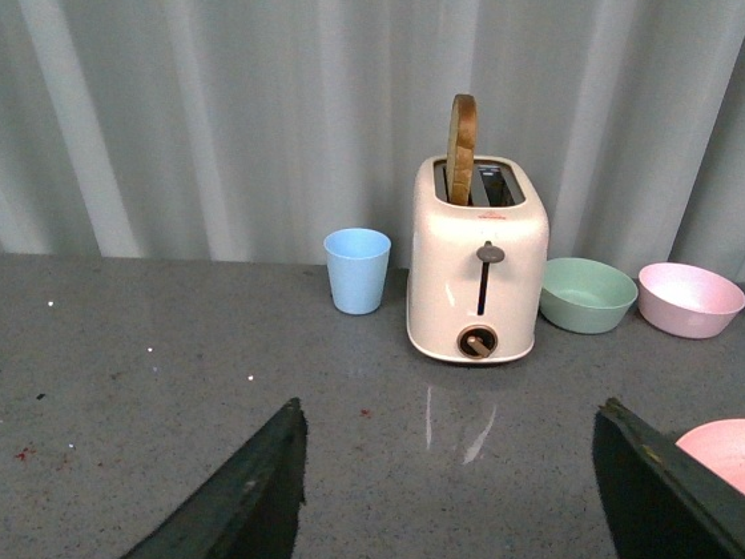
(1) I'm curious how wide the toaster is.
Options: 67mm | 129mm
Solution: 129mm
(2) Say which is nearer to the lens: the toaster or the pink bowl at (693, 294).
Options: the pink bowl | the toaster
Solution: the toaster
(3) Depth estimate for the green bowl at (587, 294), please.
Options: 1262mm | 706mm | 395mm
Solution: 706mm
